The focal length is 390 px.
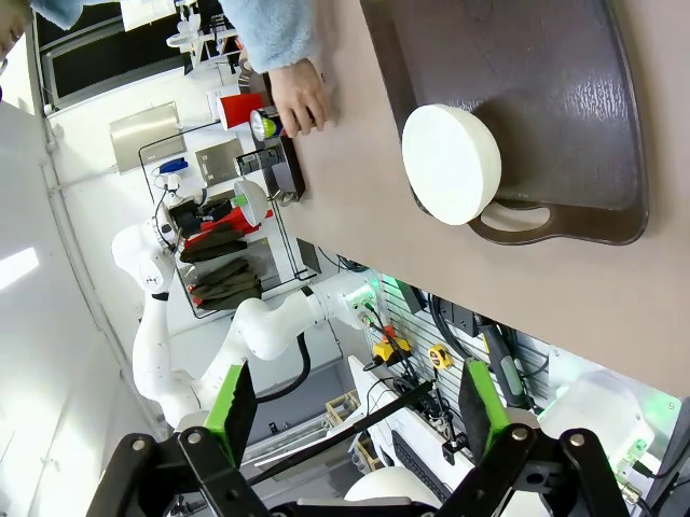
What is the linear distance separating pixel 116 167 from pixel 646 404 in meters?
3.915

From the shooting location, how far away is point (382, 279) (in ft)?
3.355

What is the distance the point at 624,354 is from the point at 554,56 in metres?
0.252

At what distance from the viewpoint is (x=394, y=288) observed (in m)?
0.982

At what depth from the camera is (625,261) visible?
0.822 feet

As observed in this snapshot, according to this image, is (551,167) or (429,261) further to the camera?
(429,261)

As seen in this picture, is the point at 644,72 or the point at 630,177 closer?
the point at 644,72

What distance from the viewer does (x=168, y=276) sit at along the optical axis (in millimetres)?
874

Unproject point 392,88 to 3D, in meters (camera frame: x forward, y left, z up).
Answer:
(0.409, -0.048, 0.201)

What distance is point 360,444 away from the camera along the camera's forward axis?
244.1 cm

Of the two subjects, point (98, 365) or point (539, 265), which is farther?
point (98, 365)

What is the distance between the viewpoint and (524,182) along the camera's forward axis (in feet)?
1.050

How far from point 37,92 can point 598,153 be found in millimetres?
4299

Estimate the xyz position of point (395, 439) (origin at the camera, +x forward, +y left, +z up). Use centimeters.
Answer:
(126.9, -15.5, -60.3)

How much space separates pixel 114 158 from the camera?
3.101 meters

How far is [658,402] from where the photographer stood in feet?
1.191

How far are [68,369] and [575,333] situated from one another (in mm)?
3201

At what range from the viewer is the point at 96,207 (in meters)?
3.121

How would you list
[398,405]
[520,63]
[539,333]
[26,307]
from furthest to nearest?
1. [26,307]
2. [398,405]
3. [539,333]
4. [520,63]

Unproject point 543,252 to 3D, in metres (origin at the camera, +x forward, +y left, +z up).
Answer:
(0.332, -0.179, 0.013)

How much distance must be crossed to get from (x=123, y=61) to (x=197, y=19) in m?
1.440

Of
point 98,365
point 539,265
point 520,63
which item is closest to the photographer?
point 520,63

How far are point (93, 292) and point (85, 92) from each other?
1.926m
